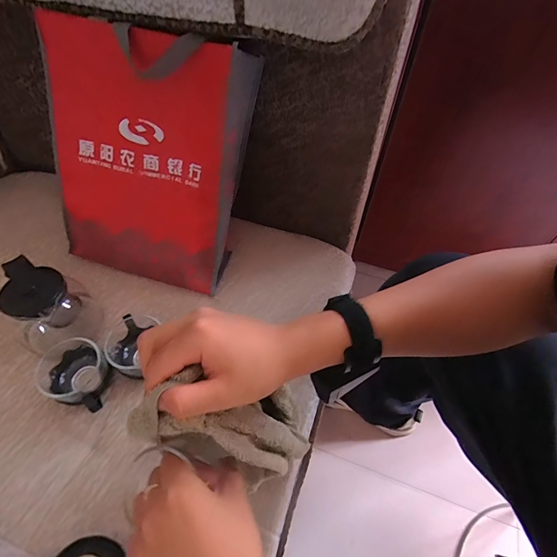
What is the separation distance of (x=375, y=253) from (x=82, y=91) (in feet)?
2.859

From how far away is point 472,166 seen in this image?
799mm

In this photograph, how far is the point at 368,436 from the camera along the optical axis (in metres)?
0.800

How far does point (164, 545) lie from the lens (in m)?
0.243

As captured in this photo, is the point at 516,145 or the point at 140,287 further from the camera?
the point at 516,145

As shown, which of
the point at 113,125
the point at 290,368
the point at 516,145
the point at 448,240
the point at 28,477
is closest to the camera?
the point at 290,368

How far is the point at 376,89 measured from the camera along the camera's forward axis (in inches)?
17.92

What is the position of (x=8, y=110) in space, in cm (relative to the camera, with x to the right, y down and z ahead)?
(-53.7, -33.5, 67.0)

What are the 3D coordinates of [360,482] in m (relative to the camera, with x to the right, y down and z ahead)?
(0.181, 0.454, 0.761)

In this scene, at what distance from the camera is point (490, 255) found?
1.045ft

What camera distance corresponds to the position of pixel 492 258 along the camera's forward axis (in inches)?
12.37

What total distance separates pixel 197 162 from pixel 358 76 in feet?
0.803

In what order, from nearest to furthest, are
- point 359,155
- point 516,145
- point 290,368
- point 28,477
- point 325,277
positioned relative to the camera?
point 290,368, point 28,477, point 359,155, point 325,277, point 516,145

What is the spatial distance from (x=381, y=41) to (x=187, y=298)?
17.67 inches

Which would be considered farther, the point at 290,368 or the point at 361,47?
the point at 361,47

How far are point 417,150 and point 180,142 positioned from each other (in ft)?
1.836

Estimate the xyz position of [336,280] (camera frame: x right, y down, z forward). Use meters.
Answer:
(0.098, 0.002, 0.576)

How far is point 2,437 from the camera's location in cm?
42.7

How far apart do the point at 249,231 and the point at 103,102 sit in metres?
0.302

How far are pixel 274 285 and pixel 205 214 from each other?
0.526ft

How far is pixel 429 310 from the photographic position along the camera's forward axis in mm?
300

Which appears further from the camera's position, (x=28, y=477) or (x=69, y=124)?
(x=69, y=124)

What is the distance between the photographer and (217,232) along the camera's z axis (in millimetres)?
508
